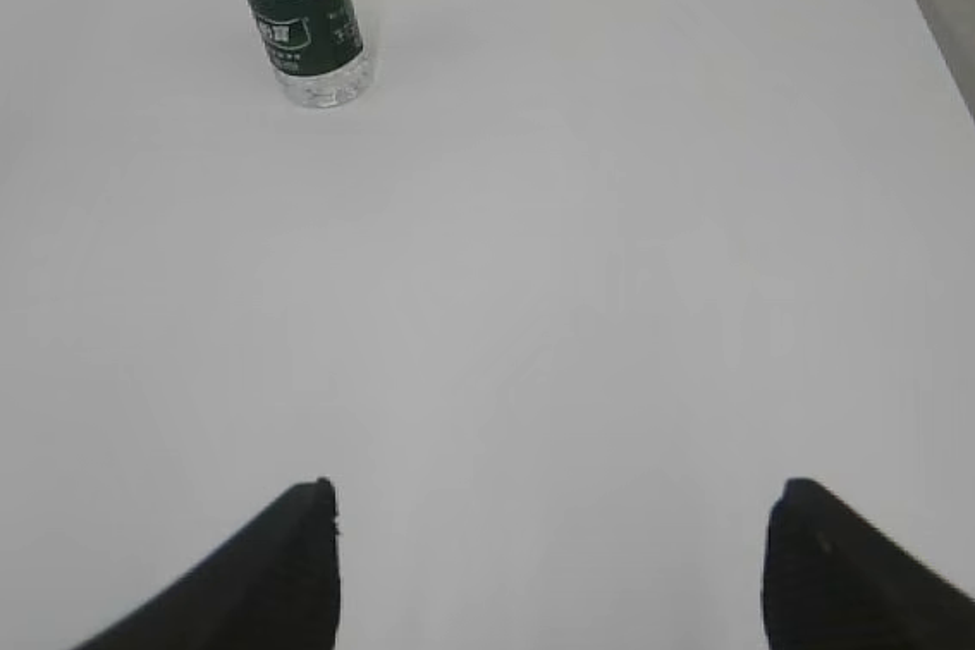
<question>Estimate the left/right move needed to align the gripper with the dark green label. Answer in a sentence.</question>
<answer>Seen from the wrist camera, the dark green label is offset from the fingertips by 5.2 inches left.</answer>
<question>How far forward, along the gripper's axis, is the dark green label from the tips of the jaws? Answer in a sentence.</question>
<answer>The axial distance from the jaws to the dark green label is 16.9 inches.</answer>
